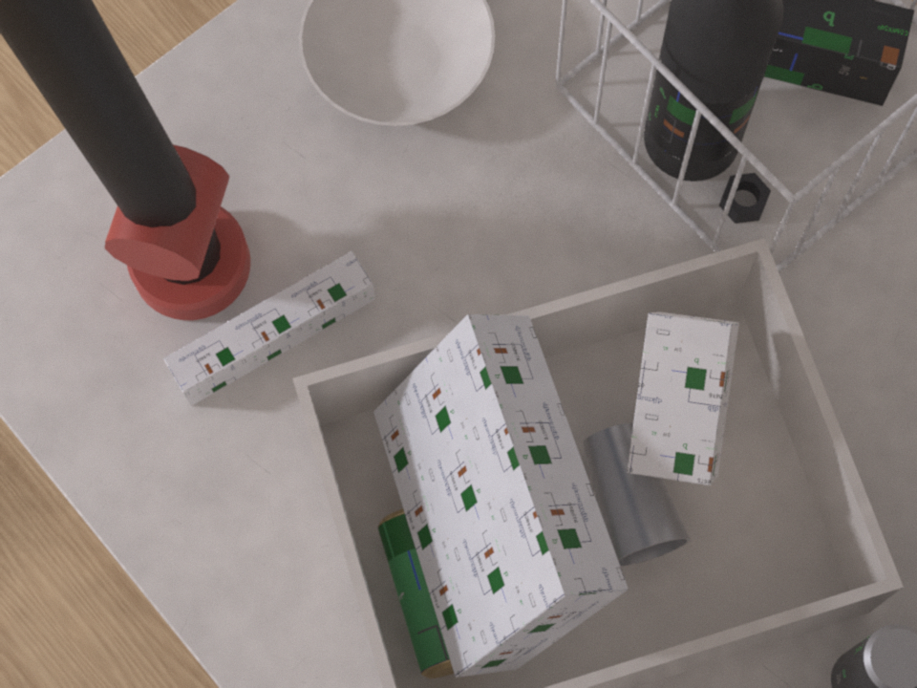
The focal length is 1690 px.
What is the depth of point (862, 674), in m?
1.269
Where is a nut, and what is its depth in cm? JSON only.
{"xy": [753, 187], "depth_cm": 150.7}
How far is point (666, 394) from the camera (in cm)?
129.6
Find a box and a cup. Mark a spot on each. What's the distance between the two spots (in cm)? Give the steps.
Box: pixel (682, 397), depth: about 129.3 cm
Cup: pixel (631, 501), depth: about 136.2 cm
Offset across the image: about 9.1 cm
Depth offset = 136.2 - 129.3 = 6.9 cm
Total distance = sqrt(offset across the image^2 + depth offset^2) = sqrt(9.1^2 + 6.9^2) = 11.4 cm
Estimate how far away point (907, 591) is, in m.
1.403
